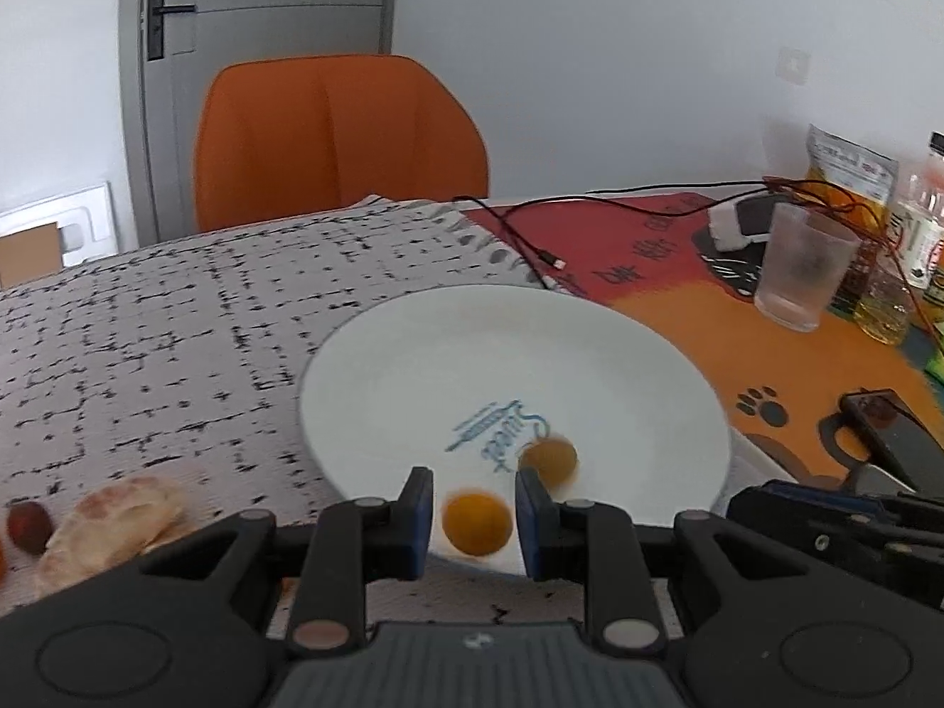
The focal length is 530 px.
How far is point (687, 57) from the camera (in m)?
0.745
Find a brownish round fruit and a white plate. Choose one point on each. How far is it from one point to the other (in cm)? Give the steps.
Brownish round fruit: at (475, 517), depth ≈ 12.8 cm
White plate: at (448, 378), depth ≈ 29.6 cm
Gap in the image plane ≈ 3.2 cm
Depth gap = 29.6 - 12.8 = 16.8 cm
Straight-line distance = √(gap in the image plane² + depth gap²) = √(3.2² + 16.8²) = 17.1 cm
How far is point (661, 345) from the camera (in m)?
0.293
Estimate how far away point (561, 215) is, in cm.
59.2
